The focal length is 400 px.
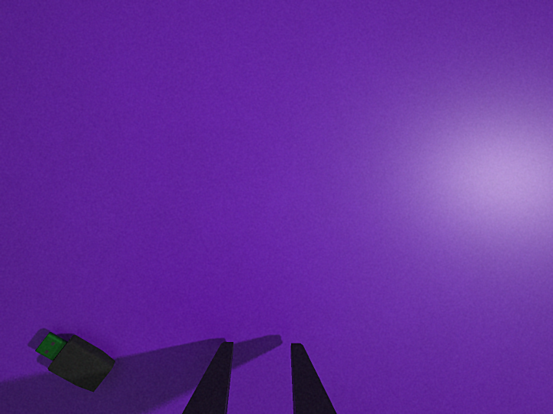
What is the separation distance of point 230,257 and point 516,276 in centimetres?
12.4

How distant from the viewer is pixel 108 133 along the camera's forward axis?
5.23 inches

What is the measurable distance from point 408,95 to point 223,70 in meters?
0.069

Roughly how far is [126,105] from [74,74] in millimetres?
18

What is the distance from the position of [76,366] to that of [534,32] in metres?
0.210

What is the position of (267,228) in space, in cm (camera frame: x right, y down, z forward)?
(-0.3, 0.8, 14.8)

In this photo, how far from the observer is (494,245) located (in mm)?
166

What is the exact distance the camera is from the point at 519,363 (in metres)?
0.179

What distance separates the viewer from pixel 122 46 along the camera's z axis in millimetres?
129

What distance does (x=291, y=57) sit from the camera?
0.457 ft

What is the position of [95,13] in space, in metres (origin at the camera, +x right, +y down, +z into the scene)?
(-0.058, -0.062, 0.126)

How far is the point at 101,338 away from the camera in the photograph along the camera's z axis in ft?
0.473

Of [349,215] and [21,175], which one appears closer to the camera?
[21,175]

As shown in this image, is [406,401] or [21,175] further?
[406,401]

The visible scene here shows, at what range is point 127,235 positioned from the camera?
140 millimetres

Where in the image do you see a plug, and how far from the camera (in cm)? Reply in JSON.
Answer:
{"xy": [76, 360], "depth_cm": 13.7}

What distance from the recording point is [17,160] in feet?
0.425
